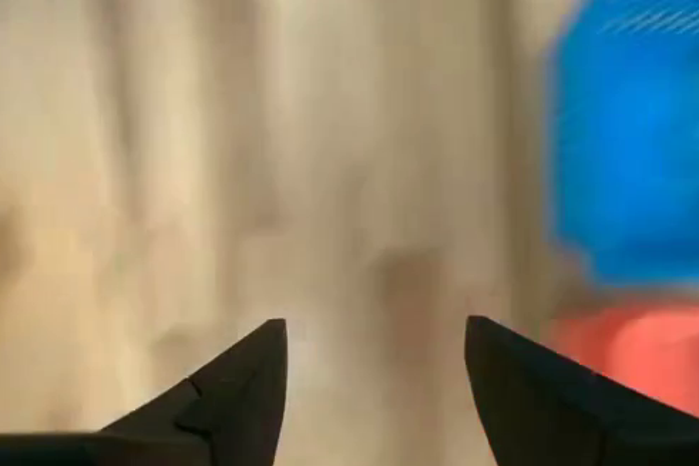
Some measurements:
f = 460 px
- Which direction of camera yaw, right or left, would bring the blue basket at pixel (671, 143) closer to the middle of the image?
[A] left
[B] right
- [B]
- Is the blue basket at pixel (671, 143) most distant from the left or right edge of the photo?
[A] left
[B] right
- [A]
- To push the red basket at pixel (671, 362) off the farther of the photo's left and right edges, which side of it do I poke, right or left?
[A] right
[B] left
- [A]
